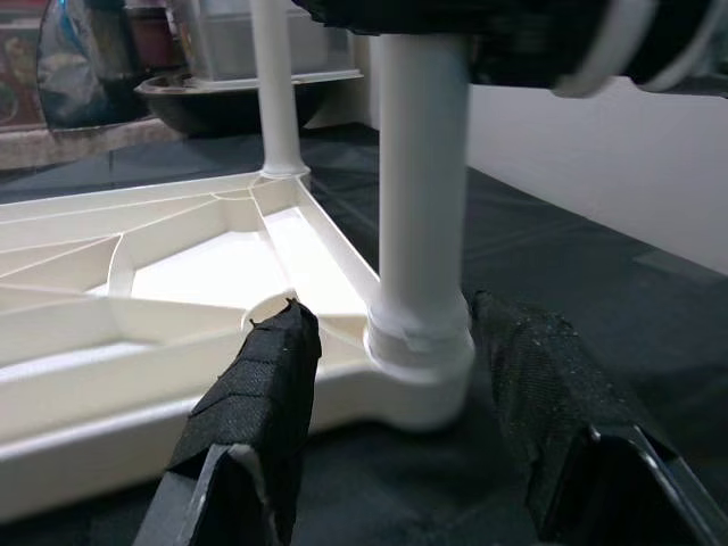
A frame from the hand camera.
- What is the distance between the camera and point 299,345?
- 8.5 cm
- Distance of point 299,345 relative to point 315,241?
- 29.5 cm
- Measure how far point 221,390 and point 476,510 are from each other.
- 13.5 cm
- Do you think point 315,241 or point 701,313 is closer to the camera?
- point 701,313
